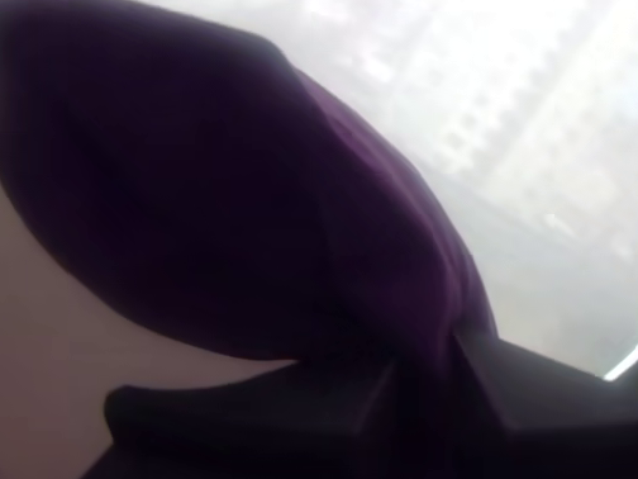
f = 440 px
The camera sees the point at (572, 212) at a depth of 54 cm.
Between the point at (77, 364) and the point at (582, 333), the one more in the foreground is the point at (77, 364).
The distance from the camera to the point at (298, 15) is 55 cm.
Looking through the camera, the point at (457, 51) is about 50 cm away.
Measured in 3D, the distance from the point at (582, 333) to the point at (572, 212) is 24 cm.
